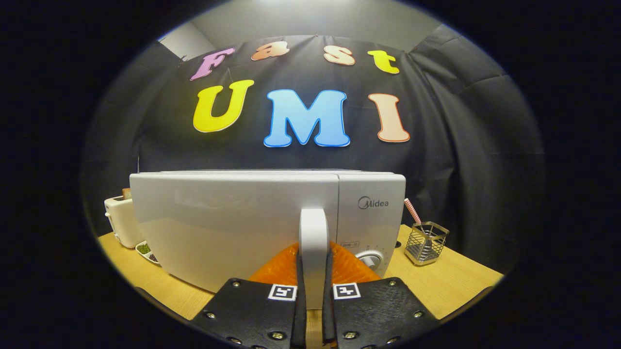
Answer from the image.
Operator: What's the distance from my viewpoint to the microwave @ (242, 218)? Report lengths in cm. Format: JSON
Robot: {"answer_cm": 13.1}
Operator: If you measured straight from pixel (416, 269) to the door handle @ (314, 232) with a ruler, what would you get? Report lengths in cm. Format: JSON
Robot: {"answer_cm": 33.8}
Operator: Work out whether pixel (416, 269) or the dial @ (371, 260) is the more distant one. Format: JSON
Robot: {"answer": "pixel (416, 269)"}
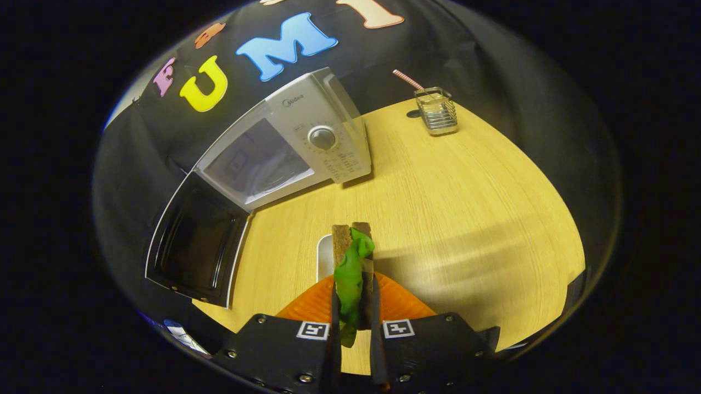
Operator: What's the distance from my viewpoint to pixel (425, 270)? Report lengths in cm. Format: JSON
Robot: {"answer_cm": 20.3}
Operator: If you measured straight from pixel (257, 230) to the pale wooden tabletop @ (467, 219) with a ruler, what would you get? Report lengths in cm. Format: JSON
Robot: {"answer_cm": 48.2}
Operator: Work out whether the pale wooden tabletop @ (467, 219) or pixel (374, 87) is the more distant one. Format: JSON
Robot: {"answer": "pixel (374, 87)"}
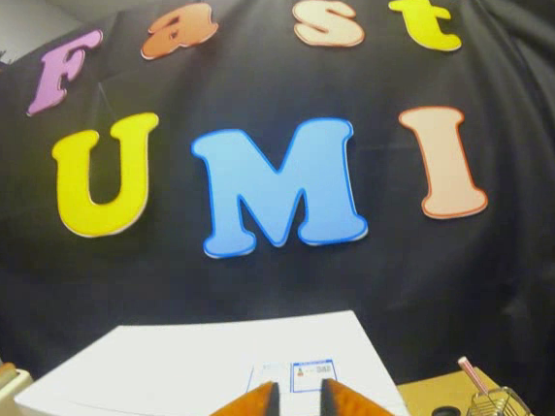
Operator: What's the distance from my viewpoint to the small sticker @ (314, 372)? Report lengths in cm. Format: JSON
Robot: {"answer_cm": 26.1}
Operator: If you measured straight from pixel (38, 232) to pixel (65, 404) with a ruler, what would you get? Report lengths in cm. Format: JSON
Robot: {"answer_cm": 67.3}
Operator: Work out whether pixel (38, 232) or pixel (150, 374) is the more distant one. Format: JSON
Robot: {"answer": "pixel (38, 232)"}
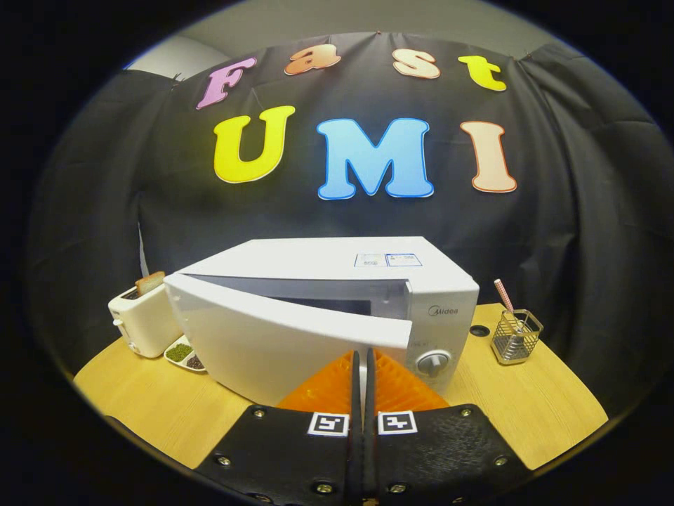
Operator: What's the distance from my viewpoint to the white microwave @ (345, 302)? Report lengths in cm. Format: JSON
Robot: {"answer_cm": 24.1}
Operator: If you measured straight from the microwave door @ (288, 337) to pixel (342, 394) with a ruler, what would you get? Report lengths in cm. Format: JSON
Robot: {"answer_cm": 8.4}
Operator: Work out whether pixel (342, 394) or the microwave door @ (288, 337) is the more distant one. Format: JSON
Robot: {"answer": "microwave door @ (288, 337)"}
